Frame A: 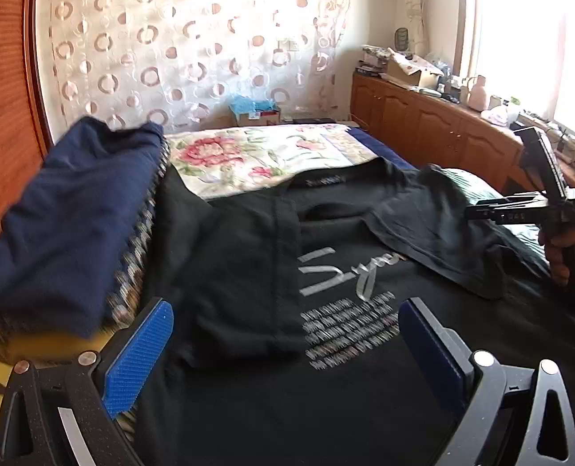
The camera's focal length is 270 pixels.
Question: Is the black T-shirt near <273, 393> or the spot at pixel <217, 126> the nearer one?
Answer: the black T-shirt near <273, 393>

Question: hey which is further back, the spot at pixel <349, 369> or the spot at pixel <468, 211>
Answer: the spot at pixel <468, 211>

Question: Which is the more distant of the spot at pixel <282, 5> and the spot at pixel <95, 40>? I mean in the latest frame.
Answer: the spot at pixel <282, 5>

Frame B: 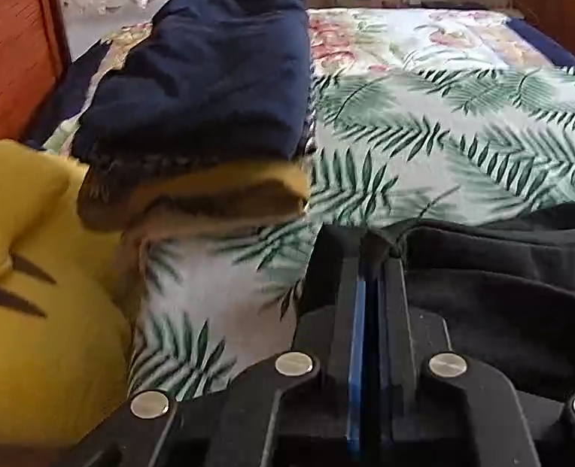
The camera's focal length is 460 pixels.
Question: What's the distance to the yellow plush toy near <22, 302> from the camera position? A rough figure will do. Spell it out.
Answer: forty-one centimetres

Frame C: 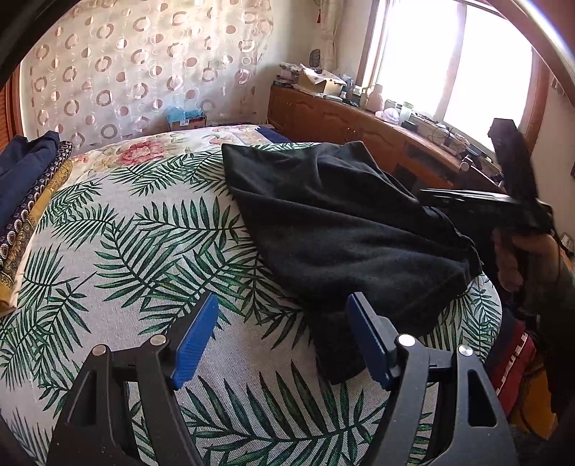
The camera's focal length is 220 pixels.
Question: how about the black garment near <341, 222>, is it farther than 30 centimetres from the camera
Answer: no

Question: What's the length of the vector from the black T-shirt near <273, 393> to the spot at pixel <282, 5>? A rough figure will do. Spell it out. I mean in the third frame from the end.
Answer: two hundred seventeen centimetres

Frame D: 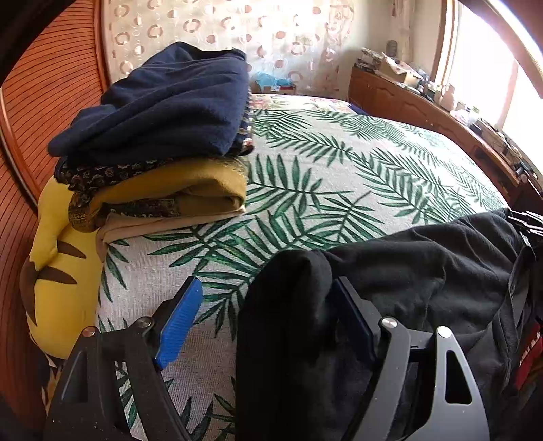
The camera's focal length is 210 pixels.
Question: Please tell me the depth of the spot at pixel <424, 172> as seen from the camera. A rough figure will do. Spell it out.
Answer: twenty-three centimetres

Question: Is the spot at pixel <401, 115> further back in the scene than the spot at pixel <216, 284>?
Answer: yes

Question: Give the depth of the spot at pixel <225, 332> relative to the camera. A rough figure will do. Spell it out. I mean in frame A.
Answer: nineteen centimetres

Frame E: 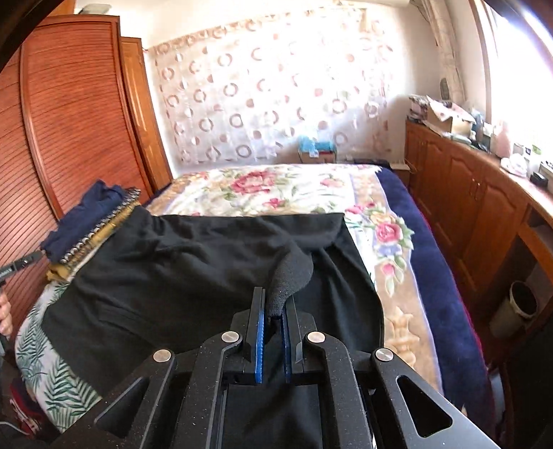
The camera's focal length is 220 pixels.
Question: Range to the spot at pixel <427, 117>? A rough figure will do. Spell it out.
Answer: one hundred thirty-four centimetres

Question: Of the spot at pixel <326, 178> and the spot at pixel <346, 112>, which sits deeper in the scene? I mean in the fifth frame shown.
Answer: the spot at pixel <346, 112>

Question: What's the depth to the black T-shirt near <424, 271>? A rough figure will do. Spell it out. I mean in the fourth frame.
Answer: twelve centimetres

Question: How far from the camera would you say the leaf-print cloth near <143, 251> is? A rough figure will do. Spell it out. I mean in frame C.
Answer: eighteen centimetres

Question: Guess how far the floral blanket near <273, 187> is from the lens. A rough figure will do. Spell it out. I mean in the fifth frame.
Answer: one hundred seventeen centimetres

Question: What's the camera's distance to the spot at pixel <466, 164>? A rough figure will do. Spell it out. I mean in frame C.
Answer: forty-nine centimetres

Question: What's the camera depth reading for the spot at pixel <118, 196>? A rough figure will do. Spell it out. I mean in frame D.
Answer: twelve centimetres

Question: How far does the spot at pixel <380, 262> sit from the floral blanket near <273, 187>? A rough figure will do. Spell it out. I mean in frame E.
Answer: seventy-one centimetres

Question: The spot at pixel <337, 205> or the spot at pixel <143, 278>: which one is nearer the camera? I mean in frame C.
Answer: the spot at pixel <143, 278>

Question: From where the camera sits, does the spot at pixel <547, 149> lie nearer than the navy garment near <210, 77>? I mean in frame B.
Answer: no

